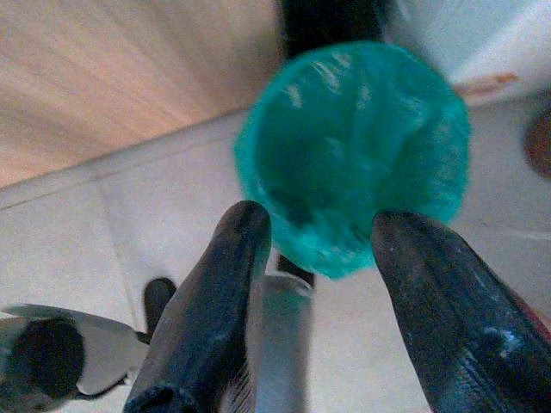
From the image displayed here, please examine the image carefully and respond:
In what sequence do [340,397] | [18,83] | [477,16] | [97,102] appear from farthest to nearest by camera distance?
[340,397] > [97,102] > [18,83] > [477,16]

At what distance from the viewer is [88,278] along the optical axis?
0.697 meters

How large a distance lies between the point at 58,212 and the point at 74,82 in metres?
0.383

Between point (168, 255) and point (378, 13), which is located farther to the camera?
point (168, 255)

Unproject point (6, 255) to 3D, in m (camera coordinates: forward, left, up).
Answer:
(0.709, 0.560, -0.109)

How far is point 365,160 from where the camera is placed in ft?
1.718

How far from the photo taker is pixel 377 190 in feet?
1.683

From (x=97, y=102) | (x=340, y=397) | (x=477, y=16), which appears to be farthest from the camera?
(x=340, y=397)

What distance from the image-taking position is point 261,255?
78 mm

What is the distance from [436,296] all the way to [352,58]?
0.416 meters

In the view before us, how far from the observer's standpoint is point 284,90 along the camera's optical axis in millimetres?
430

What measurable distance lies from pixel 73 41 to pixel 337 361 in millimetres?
623

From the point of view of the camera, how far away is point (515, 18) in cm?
27.6

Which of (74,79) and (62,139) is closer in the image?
(74,79)

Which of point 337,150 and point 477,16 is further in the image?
point 337,150

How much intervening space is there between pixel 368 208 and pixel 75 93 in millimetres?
433

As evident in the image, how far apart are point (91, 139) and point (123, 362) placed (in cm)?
38.8

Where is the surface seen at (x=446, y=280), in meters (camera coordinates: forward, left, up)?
(0.064, -0.032, -0.015)

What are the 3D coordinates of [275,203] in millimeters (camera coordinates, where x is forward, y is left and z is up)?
(444, 3, -2)

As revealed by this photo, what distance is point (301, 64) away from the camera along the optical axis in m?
0.419

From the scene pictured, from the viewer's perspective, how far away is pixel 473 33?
327 mm

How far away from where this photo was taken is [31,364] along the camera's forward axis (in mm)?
301

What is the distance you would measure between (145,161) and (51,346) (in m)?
0.434
